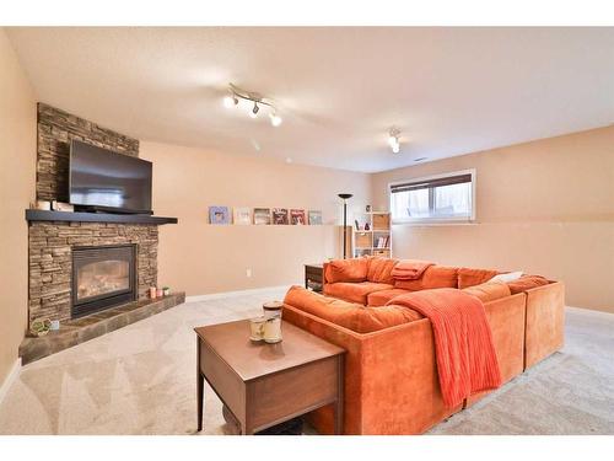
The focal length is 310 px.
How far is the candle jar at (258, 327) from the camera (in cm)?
150.4
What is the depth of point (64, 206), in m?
3.104
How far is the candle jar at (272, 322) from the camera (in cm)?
149.2
